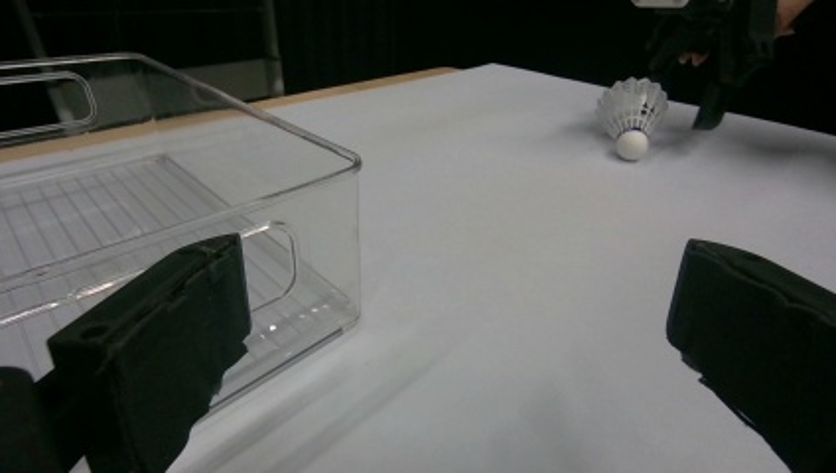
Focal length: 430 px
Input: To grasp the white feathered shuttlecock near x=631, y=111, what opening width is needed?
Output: About 59 mm across.
